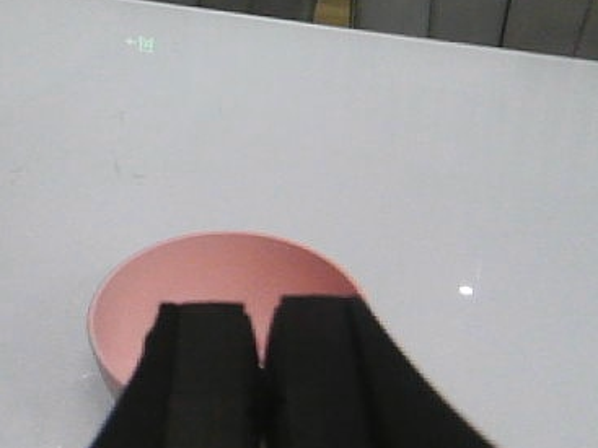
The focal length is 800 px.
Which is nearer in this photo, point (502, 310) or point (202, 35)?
point (502, 310)

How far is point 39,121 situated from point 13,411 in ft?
1.066

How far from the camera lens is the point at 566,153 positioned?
0.676 meters

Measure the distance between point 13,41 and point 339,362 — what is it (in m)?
0.800

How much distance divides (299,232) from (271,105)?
207 mm

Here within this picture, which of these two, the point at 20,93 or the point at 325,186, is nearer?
the point at 325,186

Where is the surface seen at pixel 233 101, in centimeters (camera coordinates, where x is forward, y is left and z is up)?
(71.8, 5.9, 11.1)

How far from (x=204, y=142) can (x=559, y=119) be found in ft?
1.061

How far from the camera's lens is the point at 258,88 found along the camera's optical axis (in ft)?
2.449

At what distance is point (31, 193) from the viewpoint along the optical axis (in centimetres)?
56.3

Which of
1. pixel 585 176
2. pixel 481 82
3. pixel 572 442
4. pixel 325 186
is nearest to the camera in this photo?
pixel 572 442

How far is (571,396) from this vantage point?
17.42 inches

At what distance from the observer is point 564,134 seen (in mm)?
709

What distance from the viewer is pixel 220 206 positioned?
1.866 ft

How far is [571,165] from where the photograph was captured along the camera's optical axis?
0.660 m

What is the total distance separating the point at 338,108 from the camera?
2.374ft

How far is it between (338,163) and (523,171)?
0.479 ft

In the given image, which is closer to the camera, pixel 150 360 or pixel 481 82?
pixel 150 360

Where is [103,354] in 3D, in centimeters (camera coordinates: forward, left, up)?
(37.1, 9.0, -5.9)

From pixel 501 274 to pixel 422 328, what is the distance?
0.267 feet

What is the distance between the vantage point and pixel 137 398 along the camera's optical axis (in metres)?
0.090

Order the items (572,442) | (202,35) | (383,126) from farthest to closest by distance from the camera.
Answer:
(202,35) → (383,126) → (572,442)

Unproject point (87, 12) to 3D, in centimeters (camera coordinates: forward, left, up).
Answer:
(89.5, 24.4, 24.4)
